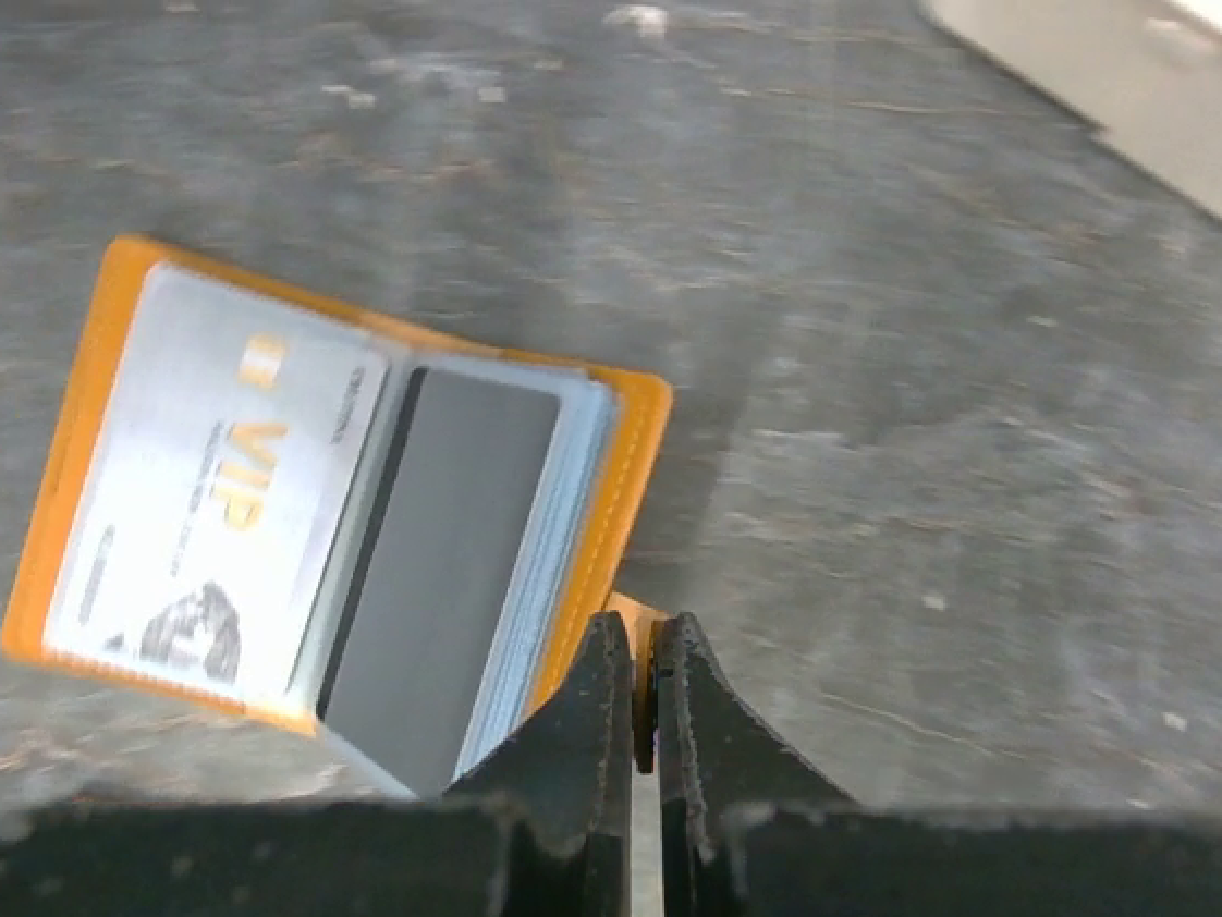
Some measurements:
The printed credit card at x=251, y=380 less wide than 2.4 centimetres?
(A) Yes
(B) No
(B) No
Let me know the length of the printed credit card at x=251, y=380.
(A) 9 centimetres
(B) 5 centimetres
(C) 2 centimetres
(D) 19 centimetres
(A) 9 centimetres
